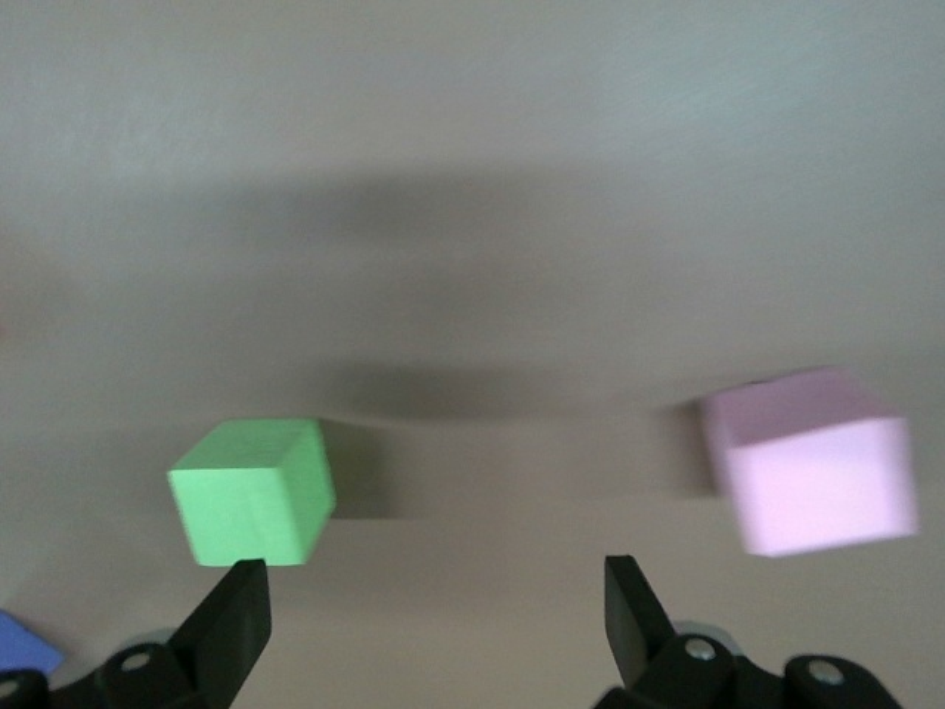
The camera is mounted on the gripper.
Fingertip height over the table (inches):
6.2
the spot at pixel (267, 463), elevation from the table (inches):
2.1
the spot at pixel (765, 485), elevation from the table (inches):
2.2
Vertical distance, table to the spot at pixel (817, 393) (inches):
0.7
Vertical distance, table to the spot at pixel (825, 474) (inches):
2.2
